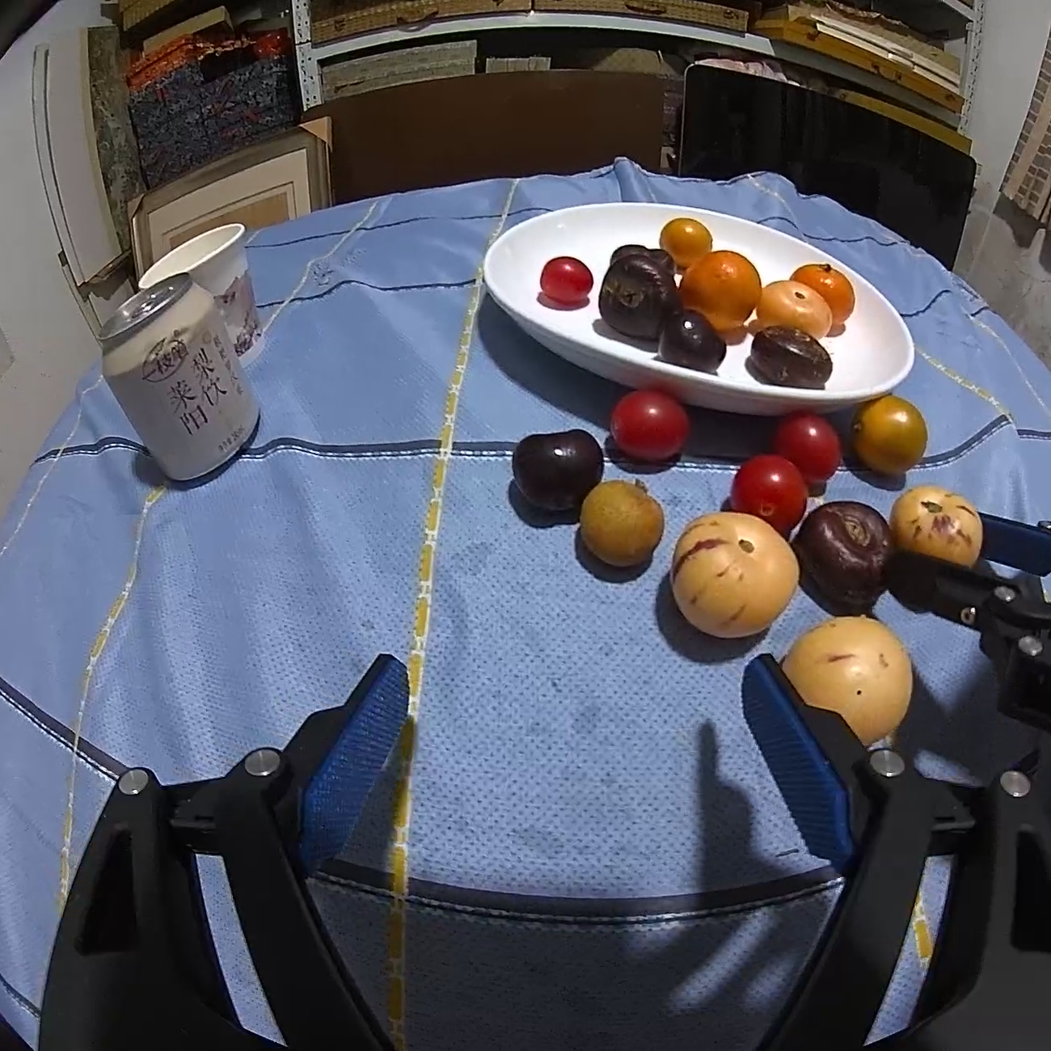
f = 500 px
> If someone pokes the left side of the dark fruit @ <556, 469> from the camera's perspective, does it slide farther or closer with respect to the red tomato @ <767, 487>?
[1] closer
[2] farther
[1] closer
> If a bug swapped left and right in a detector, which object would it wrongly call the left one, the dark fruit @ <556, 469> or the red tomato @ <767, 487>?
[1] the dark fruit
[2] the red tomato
[2] the red tomato
